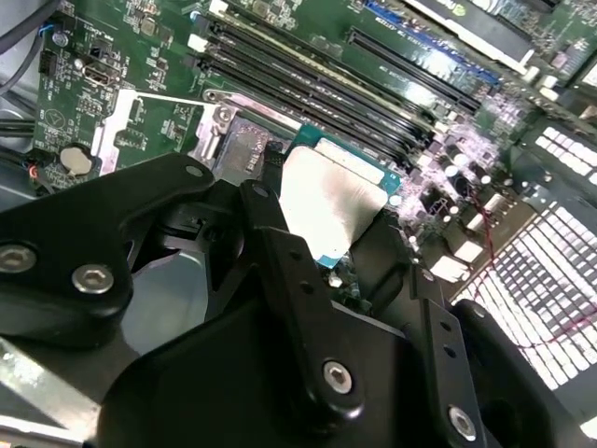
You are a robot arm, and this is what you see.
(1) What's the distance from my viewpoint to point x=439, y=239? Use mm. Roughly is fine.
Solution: Point x=439, y=239 sits about 275 mm away.
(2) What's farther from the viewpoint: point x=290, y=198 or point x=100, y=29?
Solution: Point x=100, y=29 lies farther out.
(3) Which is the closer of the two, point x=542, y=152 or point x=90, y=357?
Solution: Closer: point x=90, y=357
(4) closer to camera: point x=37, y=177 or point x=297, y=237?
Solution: The nearer one is point x=297, y=237.
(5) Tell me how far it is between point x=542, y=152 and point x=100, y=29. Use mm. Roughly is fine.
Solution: Close to 267 mm.
